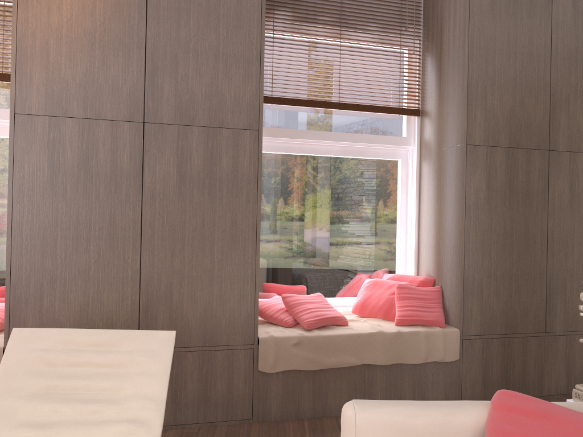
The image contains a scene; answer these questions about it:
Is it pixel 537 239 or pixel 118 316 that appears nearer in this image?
pixel 118 316

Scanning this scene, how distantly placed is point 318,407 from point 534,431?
83.5 inches

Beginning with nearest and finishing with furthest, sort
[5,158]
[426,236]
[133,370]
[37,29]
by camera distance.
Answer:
1. [133,370]
2. [37,29]
3. [5,158]
4. [426,236]

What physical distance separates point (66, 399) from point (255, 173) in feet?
5.32

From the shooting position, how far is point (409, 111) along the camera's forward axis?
399cm

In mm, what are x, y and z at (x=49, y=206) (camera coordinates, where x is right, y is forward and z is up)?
(-1346, 2806, 65)

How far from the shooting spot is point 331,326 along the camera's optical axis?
3.39 metres

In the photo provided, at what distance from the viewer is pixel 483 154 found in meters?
3.51

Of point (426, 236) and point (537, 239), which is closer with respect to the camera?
point (537, 239)

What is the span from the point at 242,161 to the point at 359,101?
1298 millimetres

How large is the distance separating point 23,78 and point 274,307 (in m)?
2.08

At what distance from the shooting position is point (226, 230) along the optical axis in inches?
120

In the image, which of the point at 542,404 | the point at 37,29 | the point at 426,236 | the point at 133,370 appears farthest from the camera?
the point at 426,236

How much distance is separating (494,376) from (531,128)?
5.82 ft

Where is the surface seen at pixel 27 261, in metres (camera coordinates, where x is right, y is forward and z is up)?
(-1.45, 2.78, -0.24)

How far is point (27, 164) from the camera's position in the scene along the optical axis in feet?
9.11

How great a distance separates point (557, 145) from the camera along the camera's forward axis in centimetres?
367

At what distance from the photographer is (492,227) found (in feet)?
11.6

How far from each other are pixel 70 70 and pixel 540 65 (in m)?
3.14

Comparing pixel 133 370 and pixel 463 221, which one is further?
pixel 463 221

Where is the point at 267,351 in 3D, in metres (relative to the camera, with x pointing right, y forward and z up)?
(-0.15, 3.10, -0.82)

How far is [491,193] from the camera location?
11.6 feet

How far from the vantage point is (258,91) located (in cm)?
311
